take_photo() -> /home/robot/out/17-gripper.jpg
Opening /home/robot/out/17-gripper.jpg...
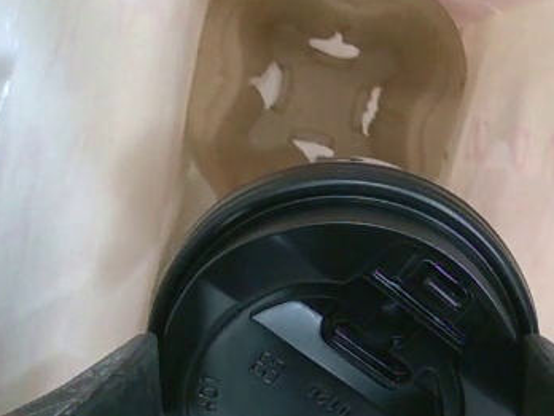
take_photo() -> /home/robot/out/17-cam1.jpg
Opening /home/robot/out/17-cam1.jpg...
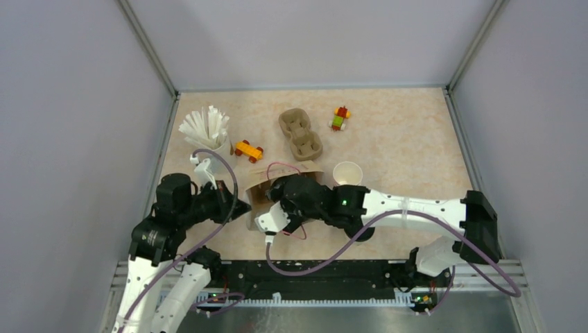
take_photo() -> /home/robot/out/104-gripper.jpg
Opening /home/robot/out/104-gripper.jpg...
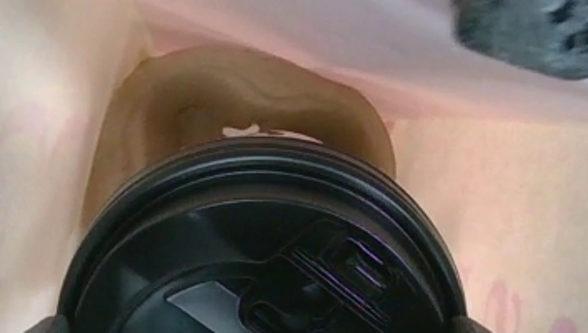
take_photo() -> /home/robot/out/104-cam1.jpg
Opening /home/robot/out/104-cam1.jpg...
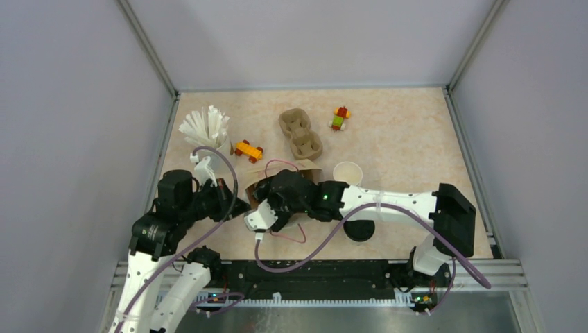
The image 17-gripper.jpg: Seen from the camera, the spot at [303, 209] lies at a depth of 13 cm.
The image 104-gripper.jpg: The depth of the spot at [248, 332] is 13 cm.
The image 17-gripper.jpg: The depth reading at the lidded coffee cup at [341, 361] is 13 cm.
